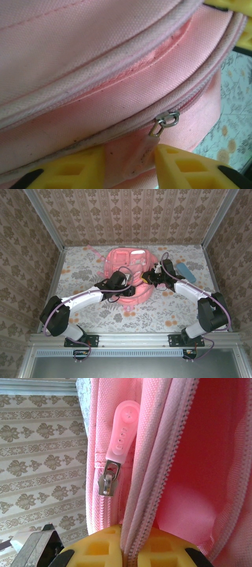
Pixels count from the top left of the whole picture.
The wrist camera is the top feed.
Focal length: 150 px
What depth would a depth sensor at the camera report for pixel 194,40? (in cm)
=> 7.2
Find the distance between pixel 153,146 and the camera. (in cm)
=> 7.9
distance from camera to pixel 140,79? (in cm)
=> 6.9
From pixel 217,169, how far is pixel 140,79? (in cm)
=> 4.9
Please verify whether the lens is less than 17 centimetres from pixel 122,87. Write 1 for yes and 0 for no.
=> 1
Along the viewing direction, how far away is pixel 217,169? (in cm)
=> 6.1
